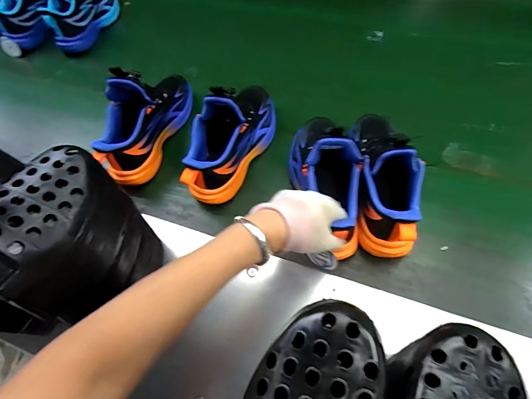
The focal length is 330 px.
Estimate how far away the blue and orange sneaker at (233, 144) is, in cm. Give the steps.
Opposite edges: (257, 85), (201, 202)
Real size parallel to the image plane ≈ 21.4 cm
Size in the image = √((257 - 201)² + (202 - 85)²) = 130 px
Distance = focal length × real size / size in the image = 330 × 21.4 / 130 = 54.3 cm
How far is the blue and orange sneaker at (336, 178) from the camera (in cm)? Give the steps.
Opposite edges: (291, 141), (357, 249)
Real size parallel to the image plane ≈ 18.1 cm
Size in the image = √((357 - 291)² + (249 - 141)²) = 127 px
Distance = focal length × real size / size in the image = 330 × 18.1 / 127 = 47.0 cm
